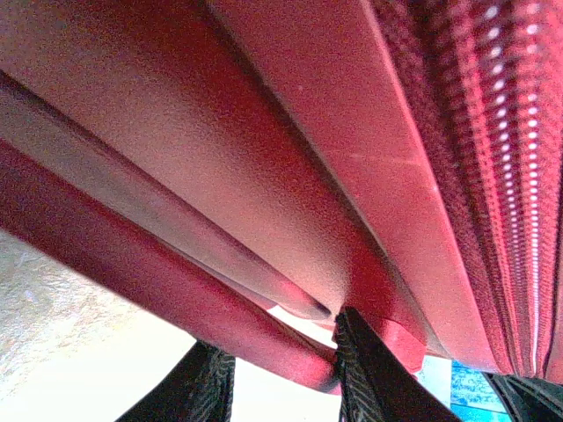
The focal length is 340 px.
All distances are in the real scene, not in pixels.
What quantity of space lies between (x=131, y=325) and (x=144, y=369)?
1.9cm

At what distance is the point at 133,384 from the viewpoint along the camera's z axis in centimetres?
13.0

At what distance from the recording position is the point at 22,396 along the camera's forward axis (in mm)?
101

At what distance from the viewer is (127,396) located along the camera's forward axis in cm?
12.8

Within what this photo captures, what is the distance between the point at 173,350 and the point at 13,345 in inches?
2.36

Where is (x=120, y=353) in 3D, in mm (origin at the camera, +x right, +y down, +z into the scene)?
(-61, 53, 126)

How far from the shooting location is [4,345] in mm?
98

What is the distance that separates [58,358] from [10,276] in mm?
31

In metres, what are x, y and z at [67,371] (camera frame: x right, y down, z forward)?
(-0.071, 0.052, 0.111)

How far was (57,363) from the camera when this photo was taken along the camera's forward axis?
0.109 meters

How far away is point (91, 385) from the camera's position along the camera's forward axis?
11.7 centimetres

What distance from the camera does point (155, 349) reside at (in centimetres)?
13.9

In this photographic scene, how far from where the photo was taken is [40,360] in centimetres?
10.5

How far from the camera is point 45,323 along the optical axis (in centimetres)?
10.7

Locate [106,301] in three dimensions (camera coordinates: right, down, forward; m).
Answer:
(-0.064, 0.032, 0.123)
